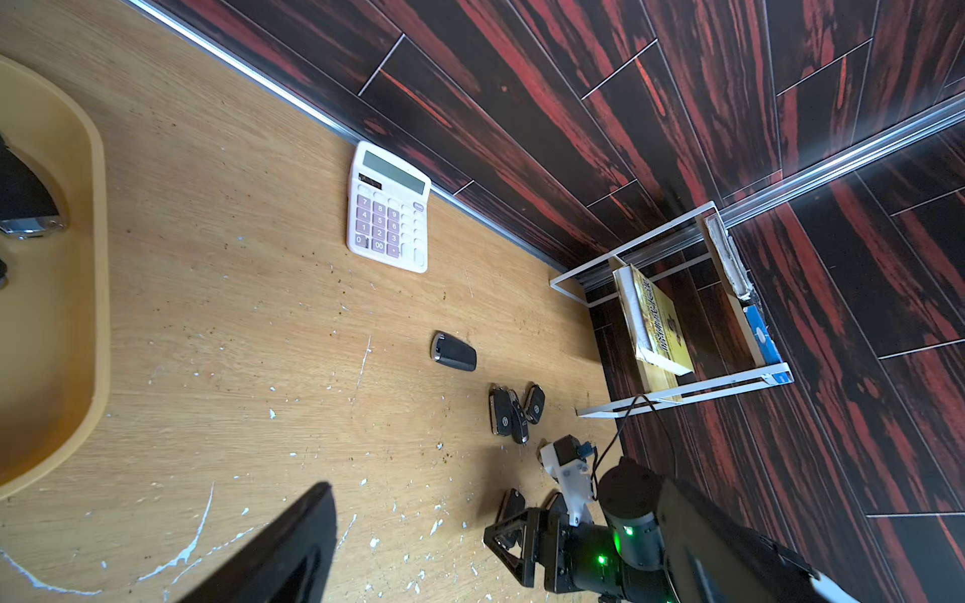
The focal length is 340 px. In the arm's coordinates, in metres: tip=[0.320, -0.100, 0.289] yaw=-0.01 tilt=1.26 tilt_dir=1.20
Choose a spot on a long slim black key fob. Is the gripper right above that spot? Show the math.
Long slim black key fob: at (454, 353)
Spot straight below the gripper: (207, 540)
Gap right in the image ≈ 0.200 m
Gap up in the image ≈ 0.216 m
Image right, in the arm's axes = (cos(yaw), sin(yaw)) = (cos(-0.01), sin(-0.01)) = (1.000, -0.010)
Image up, in the arm's axes = (-sin(yaw), cos(yaw)) = (0.010, 1.000)
Move = gap right × image right + gap up × image up = 0.200 × (1.000, -0.010) + 0.216 × (0.010, 1.000) = (0.202, 0.214) m
New position = tip + move = (0.320, -0.100) + (0.202, 0.214) = (0.522, 0.114) m
Length of the move = √(0.202² + 0.214²) = 0.294 m
Lined up (within 0.02 m)? 0.294 ≥ 0.02, so no
